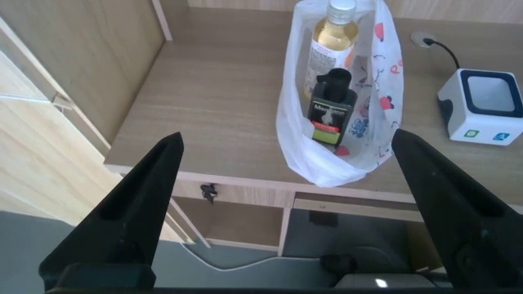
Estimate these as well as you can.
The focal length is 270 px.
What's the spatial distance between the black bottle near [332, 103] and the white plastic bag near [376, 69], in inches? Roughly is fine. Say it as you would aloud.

six inches

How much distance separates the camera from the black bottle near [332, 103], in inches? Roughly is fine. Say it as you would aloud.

fifteen inches

